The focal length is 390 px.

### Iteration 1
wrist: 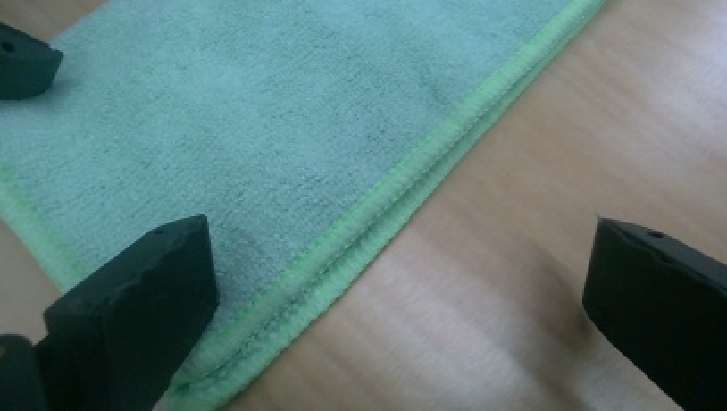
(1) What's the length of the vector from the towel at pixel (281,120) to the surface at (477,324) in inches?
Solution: Somewhere around 3 inches.

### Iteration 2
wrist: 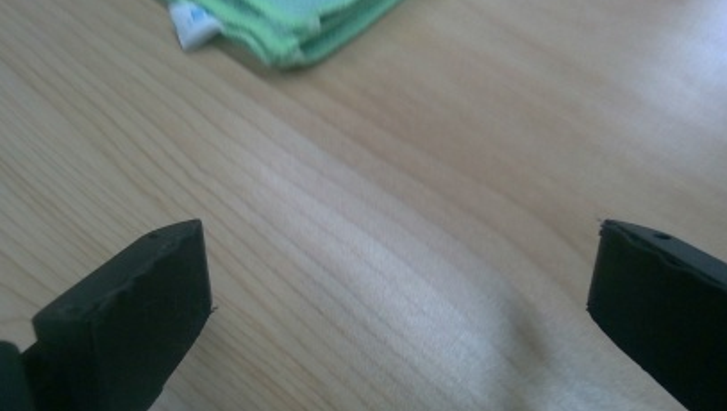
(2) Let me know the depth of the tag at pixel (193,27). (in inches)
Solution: Close to 7 inches.
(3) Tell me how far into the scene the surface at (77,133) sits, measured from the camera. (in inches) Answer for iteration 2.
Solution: It's about 6 inches away.
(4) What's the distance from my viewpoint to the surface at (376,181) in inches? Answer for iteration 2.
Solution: 6 inches or so.
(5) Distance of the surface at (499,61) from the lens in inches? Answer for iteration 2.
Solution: About 7 inches.
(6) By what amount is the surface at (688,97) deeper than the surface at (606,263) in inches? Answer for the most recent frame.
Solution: Around 3 inches deeper.
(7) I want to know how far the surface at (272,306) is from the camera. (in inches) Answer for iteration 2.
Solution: 5 inches, roughly.
